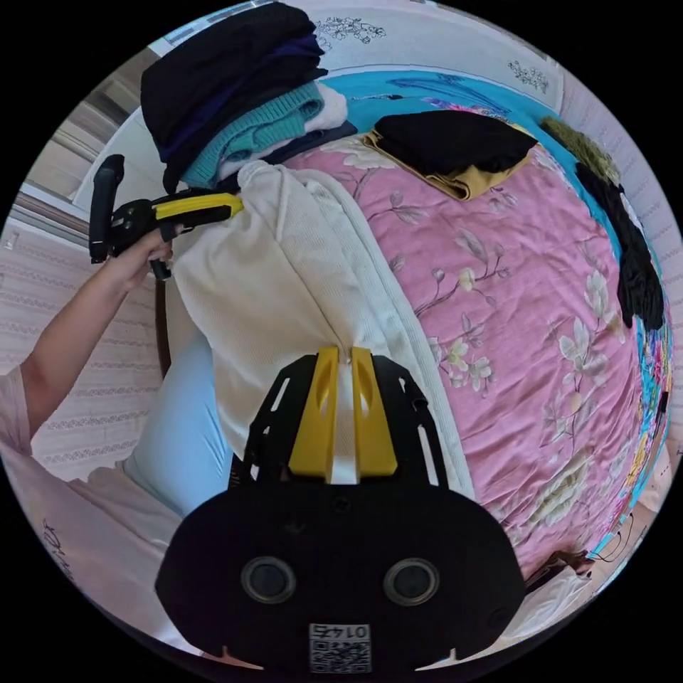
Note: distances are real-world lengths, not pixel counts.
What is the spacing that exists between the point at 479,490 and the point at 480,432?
0.129 meters

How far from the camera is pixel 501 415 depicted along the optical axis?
270 mm

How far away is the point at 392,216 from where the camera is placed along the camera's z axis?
31.2cm

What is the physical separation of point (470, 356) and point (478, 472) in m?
0.219

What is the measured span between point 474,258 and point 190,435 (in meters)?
0.695

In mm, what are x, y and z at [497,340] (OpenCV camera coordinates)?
(260, -13, 275)

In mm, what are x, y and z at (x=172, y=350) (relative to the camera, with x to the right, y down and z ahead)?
(-1467, 17, 1335)

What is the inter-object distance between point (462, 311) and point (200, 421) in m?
0.584

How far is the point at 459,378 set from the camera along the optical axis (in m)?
0.281

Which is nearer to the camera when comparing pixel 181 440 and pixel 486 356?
pixel 486 356

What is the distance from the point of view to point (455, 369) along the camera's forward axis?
282 mm

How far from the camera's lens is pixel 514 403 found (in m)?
0.268

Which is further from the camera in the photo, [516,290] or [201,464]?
[201,464]

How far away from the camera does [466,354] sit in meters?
0.281

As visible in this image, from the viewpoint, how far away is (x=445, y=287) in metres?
0.289

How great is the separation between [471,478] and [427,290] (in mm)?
344

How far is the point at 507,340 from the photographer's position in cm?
27.2

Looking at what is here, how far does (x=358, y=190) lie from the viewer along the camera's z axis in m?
0.322

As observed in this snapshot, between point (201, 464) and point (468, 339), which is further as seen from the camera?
point (201, 464)

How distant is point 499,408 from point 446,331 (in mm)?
169

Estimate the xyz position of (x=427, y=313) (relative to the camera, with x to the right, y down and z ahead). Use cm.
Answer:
(13.3, -5.5, 29.3)
